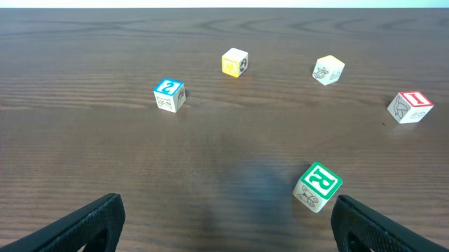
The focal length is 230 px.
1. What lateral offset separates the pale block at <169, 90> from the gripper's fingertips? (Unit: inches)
2.8 in to the left
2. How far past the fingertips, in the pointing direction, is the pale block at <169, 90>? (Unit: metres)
0.207 m
